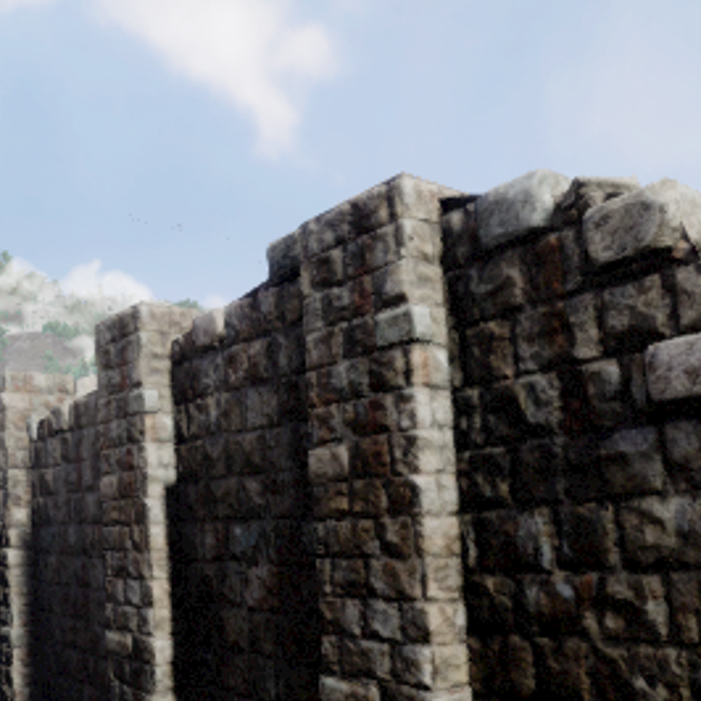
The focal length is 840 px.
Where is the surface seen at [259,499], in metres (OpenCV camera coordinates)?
(-0.94, 1.54, 8.64)

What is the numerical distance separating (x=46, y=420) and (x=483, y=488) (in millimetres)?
8919

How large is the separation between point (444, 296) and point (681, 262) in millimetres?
1862

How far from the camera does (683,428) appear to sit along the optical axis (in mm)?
5587

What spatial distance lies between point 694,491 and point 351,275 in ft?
10.5

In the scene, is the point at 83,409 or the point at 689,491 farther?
the point at 83,409

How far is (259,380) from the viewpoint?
8.86 metres

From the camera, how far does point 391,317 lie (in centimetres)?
695

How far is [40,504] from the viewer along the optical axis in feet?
43.2

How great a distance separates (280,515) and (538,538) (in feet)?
9.79

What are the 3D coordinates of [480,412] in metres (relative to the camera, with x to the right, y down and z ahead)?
(0.97, 0.50, 6.72)

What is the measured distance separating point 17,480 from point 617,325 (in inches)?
419

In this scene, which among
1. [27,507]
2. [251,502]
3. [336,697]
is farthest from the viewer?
[27,507]

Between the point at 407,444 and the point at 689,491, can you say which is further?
the point at 407,444

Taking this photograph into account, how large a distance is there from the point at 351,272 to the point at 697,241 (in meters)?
2.59

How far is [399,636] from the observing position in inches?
255

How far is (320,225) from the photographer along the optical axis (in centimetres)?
777

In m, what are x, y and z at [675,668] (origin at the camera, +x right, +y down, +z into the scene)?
(2.01, 1.98, 5.35)

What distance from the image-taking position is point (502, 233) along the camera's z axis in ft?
22.2

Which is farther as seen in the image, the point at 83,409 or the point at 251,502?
the point at 83,409

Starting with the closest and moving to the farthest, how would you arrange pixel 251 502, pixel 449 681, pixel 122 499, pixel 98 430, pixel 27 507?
1. pixel 449 681
2. pixel 251 502
3. pixel 122 499
4. pixel 98 430
5. pixel 27 507

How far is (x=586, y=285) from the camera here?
624 cm

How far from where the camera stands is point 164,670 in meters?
9.18
